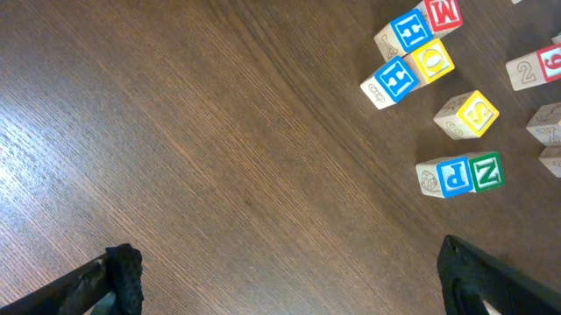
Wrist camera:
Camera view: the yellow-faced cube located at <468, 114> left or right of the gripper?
Right
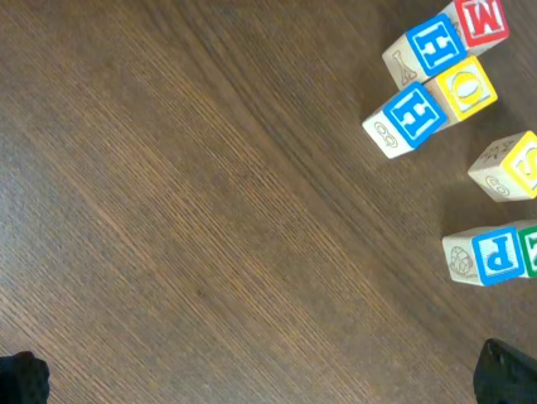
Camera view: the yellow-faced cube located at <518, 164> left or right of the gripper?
Right
